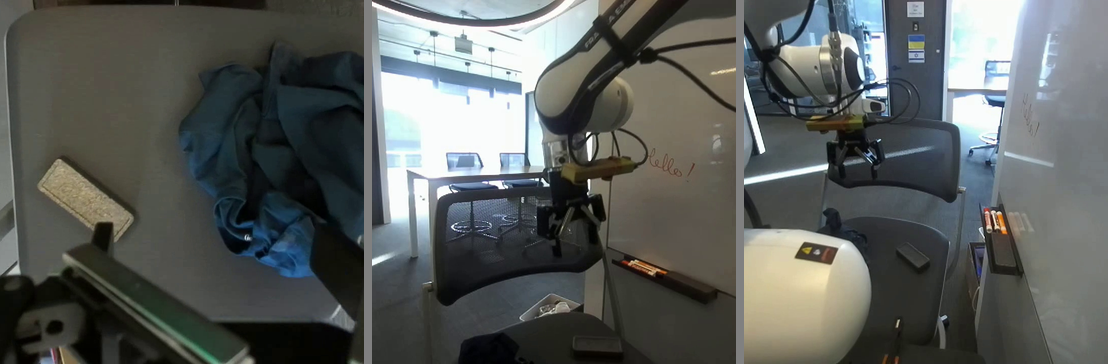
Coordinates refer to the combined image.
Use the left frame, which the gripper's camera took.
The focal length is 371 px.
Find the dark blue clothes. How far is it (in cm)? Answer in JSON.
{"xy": [288, 136], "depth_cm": 41.7}
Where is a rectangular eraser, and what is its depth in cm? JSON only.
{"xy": [86, 197], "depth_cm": 48.8}
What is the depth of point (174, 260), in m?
0.53
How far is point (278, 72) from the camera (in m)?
0.44
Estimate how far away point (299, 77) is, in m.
0.43
